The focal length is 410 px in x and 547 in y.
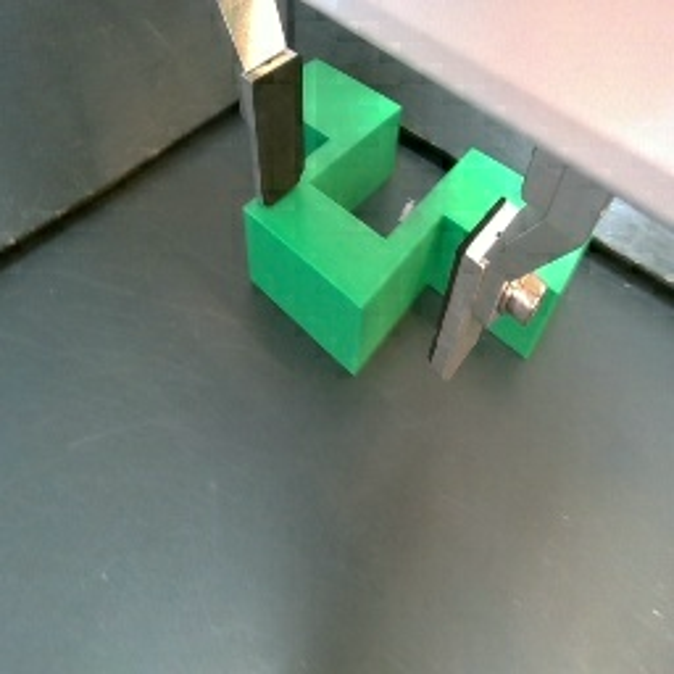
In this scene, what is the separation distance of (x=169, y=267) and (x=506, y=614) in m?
0.168

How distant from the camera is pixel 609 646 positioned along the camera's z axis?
12.2 centimetres

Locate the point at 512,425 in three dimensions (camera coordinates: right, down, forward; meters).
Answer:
(0.070, 0.025, 0.157)

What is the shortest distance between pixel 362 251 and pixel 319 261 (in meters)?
0.017

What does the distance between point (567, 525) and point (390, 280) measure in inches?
3.45

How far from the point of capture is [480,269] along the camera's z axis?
4.11 inches

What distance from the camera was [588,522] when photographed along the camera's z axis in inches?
5.51

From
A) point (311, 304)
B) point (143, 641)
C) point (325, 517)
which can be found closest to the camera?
point (143, 641)

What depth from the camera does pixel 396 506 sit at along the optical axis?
0.139 meters

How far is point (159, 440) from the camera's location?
0.481ft

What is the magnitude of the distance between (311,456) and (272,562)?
30mm

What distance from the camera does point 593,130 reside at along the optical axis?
60 mm

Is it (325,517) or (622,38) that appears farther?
(325,517)

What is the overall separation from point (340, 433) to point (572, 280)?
13.2 cm

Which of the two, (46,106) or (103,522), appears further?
(46,106)

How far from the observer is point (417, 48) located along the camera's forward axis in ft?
0.240

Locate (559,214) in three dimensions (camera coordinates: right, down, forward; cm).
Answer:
(5.0, -2.1, 8.9)

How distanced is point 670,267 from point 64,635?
25.9cm

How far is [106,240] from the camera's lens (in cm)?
19.6

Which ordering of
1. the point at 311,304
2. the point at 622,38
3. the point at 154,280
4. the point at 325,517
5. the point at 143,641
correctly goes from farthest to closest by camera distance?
the point at 154,280 → the point at 311,304 → the point at 325,517 → the point at 143,641 → the point at 622,38

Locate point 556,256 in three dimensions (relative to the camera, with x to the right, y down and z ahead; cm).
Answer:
(5.2, -1.4, 9.4)

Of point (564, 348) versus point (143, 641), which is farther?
point (564, 348)

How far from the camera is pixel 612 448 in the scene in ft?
0.507
